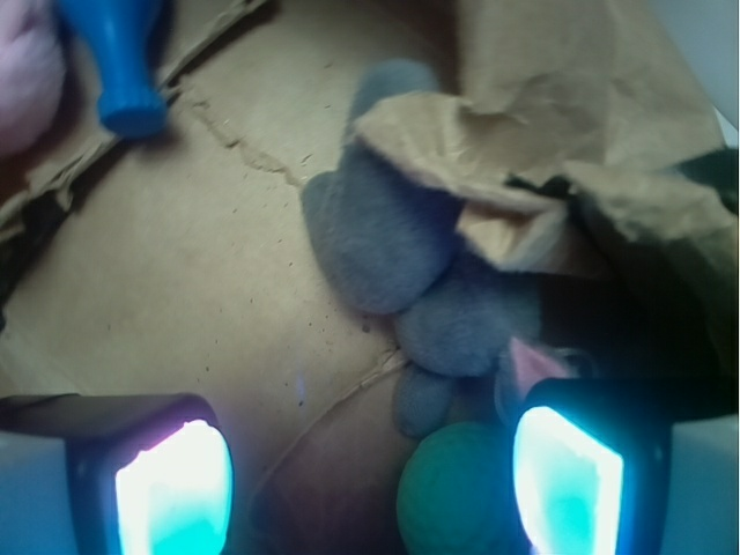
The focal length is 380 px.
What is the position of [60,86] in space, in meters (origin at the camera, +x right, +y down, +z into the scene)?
(-0.086, -0.058, 0.104)

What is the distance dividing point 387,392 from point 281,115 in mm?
93

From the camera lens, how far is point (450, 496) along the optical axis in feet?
0.28

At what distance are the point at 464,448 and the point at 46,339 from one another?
0.12 metres

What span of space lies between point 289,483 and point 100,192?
10.7cm

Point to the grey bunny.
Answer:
[399, 249]

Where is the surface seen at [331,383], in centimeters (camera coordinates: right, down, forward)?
(-0.6, 3.1, 11.7)

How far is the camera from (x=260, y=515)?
11.2 centimetres

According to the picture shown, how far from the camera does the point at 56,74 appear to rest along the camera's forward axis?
0.10 m

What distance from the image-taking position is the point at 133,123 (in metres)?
0.10

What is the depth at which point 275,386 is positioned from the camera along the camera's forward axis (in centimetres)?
11.6

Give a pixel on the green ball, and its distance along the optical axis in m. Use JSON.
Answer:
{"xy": [457, 491], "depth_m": 0.086}

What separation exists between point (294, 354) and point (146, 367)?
0.04 metres

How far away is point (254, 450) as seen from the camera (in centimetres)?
11.4

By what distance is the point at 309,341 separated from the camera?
118 mm

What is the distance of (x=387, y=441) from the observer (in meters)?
0.11
